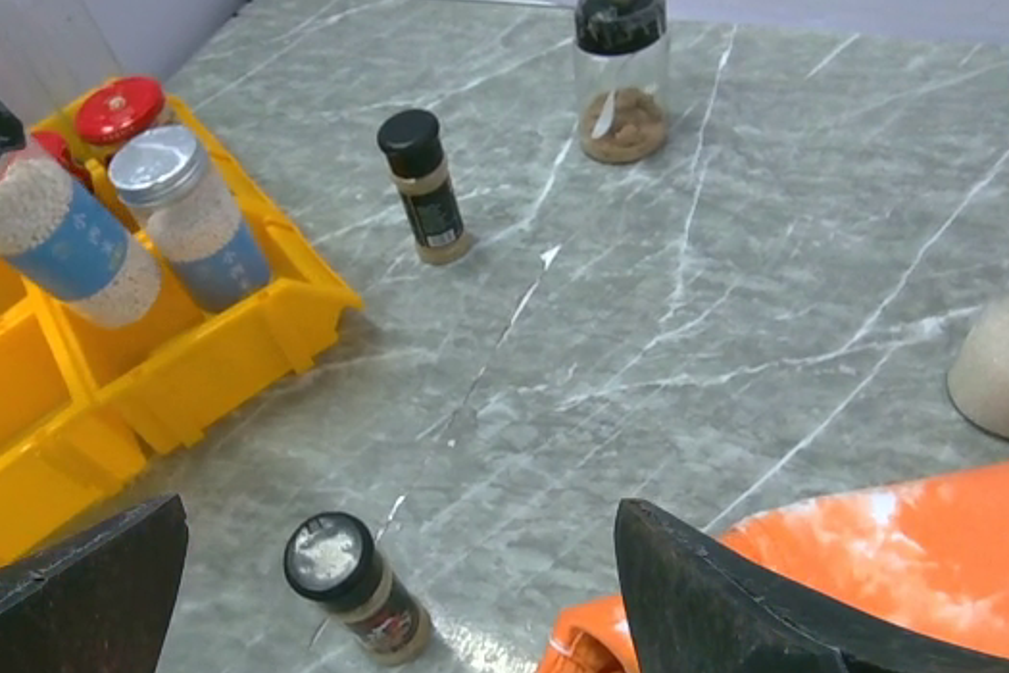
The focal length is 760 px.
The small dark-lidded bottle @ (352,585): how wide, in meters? 0.034 m
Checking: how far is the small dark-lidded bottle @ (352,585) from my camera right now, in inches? 12.5 in
